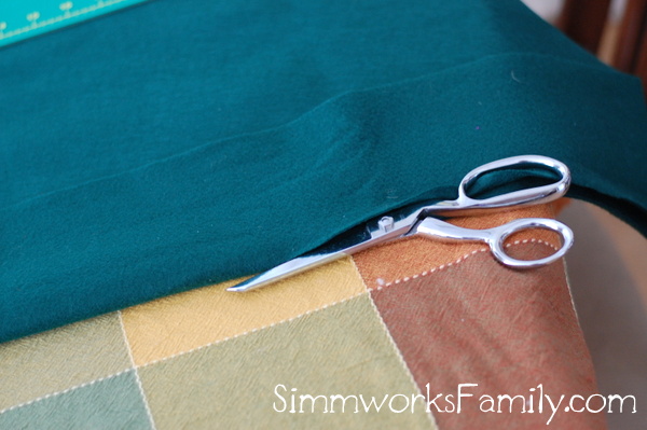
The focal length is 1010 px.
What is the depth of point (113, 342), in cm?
56.6
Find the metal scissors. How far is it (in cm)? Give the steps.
Location: (444, 230)
Edge pixels: (228, 288), (567, 188)
Size in the image = √((567 - 228)² + (288 - 188)²) = 353 px
Real size ≈ 20.3 cm
Depth = focal length × real size / size in the image = 1010 × 20.3 / 353 = 58.1 cm
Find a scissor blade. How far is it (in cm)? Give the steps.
Location: (334, 249)
Edge pixels: (226, 290), (416, 215)
Size in the image = √((416 - 226)² + (290 - 215)²) = 204 px
Real size ≈ 11.7 cm
Depth = focal length × real size / size in the image = 1010 × 11.7 / 204 = 57.9 cm
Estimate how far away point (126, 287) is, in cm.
57.5
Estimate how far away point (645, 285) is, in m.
0.732
